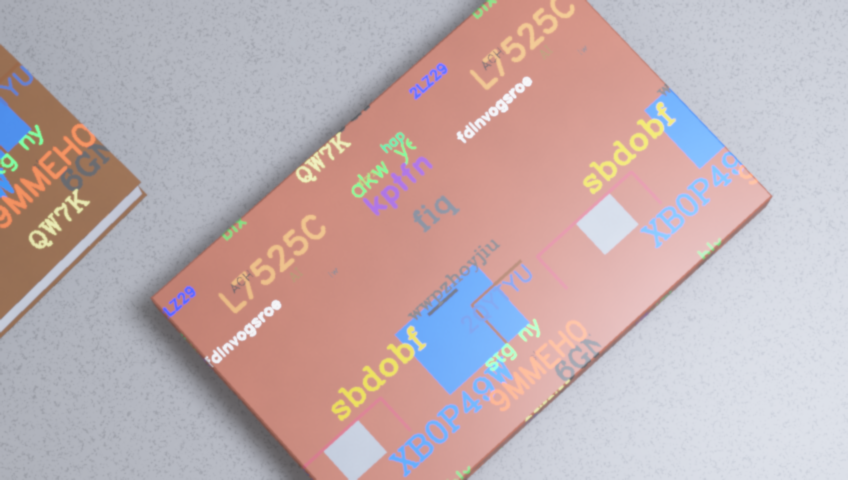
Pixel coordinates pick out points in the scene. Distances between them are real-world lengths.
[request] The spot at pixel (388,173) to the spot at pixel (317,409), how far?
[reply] About 11 centimeters
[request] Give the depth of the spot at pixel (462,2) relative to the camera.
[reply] About 129 centimeters
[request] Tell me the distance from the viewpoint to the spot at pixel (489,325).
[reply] About 124 centimeters
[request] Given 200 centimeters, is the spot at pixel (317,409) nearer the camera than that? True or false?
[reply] True
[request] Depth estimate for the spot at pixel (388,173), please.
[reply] About 125 centimeters
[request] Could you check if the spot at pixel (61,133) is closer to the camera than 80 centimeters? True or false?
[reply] False
